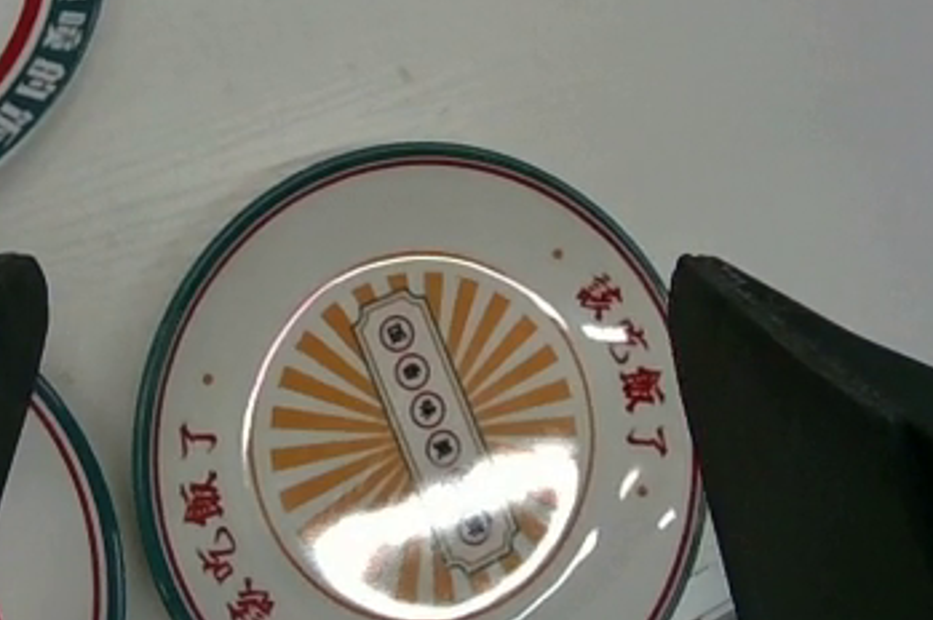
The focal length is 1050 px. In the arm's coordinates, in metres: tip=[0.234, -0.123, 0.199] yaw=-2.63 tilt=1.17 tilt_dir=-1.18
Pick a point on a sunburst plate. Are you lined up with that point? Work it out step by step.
Sunburst plate: at (429, 444)
Going straight down, the gripper lands at: (202, 370)
Offset right in the image: about 0.077 m
Offset up in the image: about -0.022 m
Image right, in the arm's axes = (cos(yaw), sin(yaw)) = (cos(-2.63), sin(-2.63)) = (-0.872, -0.490)
Image up, in the arm's axes = (-sin(yaw), cos(yaw)) = (0.490, -0.872)
Move = offset right * image right + offset up * image up = 0.077 * (-0.872, -0.490) + (-0.022) * (0.490, -0.872) = (-0.078, -0.019) m
Target = tip + move = (0.234, -0.123) + (-0.078, -0.019) = (0.156, -0.142) m
Distance to move = sqrt((-0.078)^2 + (-0.019)^2) = 0.080 m
Lined up (within 0.02 m)? 0.080 >= 0.02, so no
